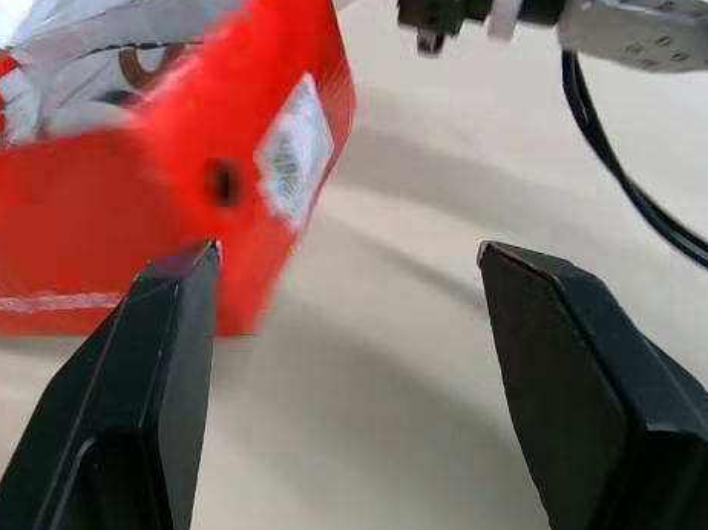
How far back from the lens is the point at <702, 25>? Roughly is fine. 8 in
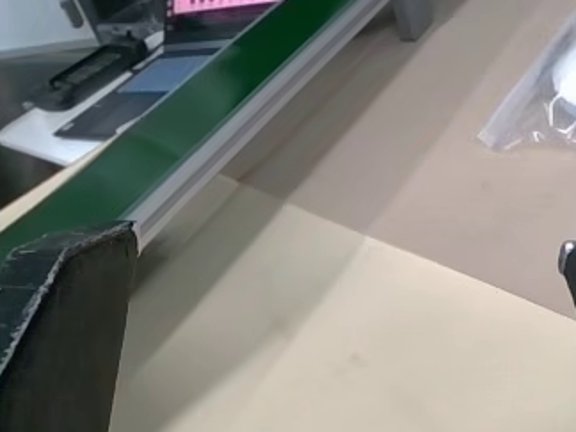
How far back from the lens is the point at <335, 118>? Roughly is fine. 22 in
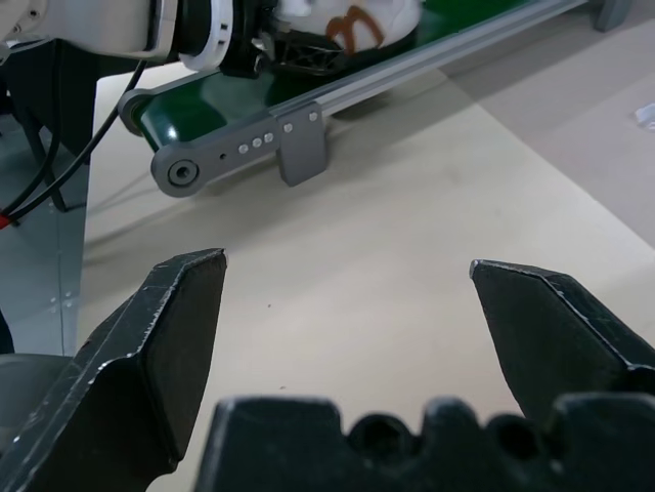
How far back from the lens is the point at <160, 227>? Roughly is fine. 13 in
